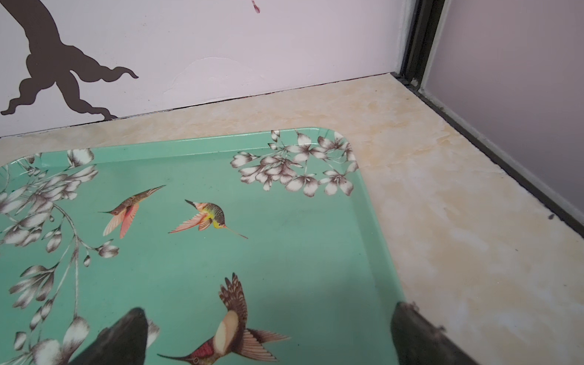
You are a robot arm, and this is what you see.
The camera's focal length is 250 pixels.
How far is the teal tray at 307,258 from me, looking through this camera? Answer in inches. Approx. 8.1 in.
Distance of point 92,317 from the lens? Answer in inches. Approx. 7.0 in.
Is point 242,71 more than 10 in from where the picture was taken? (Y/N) Y.
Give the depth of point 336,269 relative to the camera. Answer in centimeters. Approx. 19.9 cm.
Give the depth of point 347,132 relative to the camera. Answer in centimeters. Approx. 33.3 cm.
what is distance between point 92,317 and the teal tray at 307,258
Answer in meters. Approx. 0.171 m.
